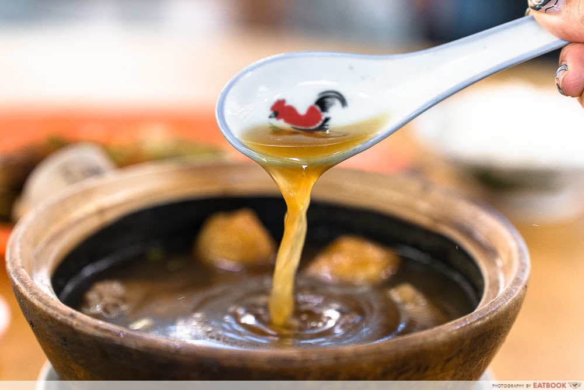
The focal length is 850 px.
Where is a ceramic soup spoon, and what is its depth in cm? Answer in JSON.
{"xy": [368, 83], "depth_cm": 28.8}
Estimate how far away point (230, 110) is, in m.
0.277
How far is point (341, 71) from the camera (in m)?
0.287
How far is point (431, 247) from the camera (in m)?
0.326
